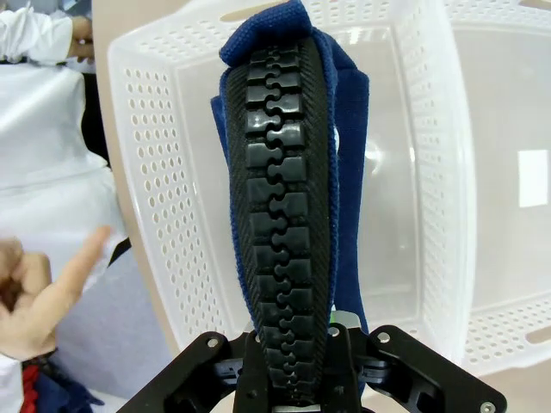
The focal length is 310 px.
So which is further, the spot at (157, 369) or the spot at (65, 183)? Answer in JSON.
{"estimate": "spot at (157, 369)"}
From this vantage point, how far off is the spot at (312, 172), in inches? Answer in JSON.
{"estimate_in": 2.5}
Can you tell me which is farther away, the spot at (233, 79) or the spot at (18, 182)? Answer in JSON.
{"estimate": "spot at (18, 182)"}
Compute the depth of the spot at (110, 362) in camera coordinates. Measure in inches. Answer in JSON.
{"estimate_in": 67.9}
Estimate how far from the lens the spot at (254, 246) is. Measure in inches. Answer in JSON.
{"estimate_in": 2.6}
